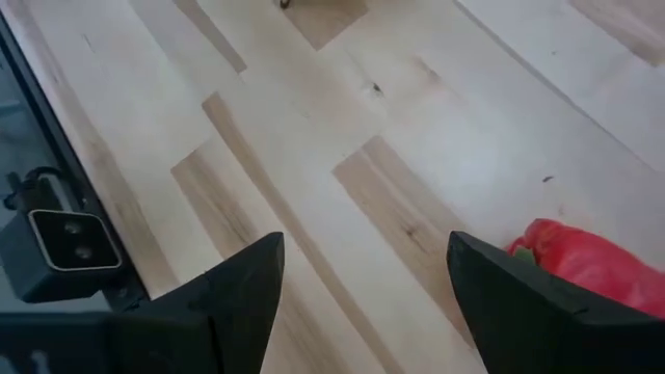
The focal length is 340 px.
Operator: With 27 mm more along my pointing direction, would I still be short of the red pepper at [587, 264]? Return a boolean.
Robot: false
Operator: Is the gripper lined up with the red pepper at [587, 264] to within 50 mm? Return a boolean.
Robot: false
